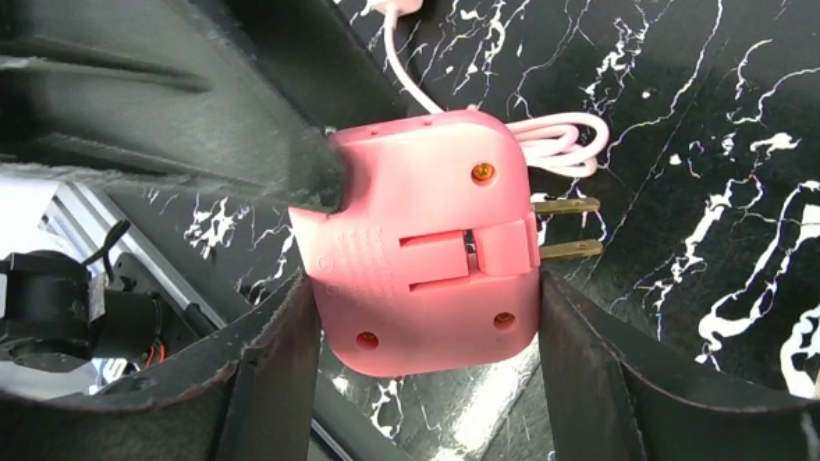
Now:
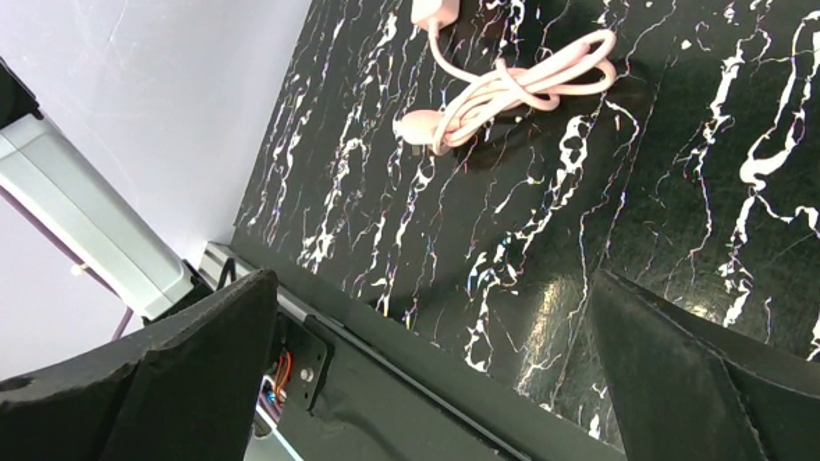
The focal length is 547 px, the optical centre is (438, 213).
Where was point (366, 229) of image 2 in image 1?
[275, 228]
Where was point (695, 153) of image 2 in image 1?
[658, 286]
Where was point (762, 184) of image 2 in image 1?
[717, 345]
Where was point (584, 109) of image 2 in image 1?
[550, 187]
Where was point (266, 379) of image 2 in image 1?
[128, 364]
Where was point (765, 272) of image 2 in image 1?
hidden
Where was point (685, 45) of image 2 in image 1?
[674, 160]
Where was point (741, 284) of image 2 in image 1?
hidden
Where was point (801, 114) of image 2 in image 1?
[772, 287]
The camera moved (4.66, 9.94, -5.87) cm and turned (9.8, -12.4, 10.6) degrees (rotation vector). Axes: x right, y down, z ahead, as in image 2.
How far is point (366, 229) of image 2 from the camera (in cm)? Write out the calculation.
Match in image 1: (275, 228)
Lens distortion: small
Corrected for the turn = (275, 228) rotated by (-9.8, 12.4, -10.6) degrees = (409, 339)
Disparity in y = 339 - 229 = 110 px
Pixels from centre = 339 - 213 = 126 px
Depth = (focal length * move down - pixels from centre * move ahead) / disparity = (547 * 9.94 - 126 * (-5.87)) / 110 = (5437.18 - (-739.62)) / 110 = 6176.8 / 110 = 56.2 cm
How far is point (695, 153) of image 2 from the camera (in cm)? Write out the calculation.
Match in image 1: (658, 286)
Lens distortion: small
Corrected for the turn = (658, 286) rotated by (-9.8, 12.4, -10.6) degrees = (843, 339)
Disparity in y = 339 - 153 = 186 px
Pixels from centre = 339 - 213 = 126 px
Depth = (focal length * move down - pixels from centre * move ahead) / disparity = (547 * 9.94 - 126 * (-5.87)) / 186 = (5437.18 - (-739.62)) / 186 = 6176.8 / 186 = 33.2 cm
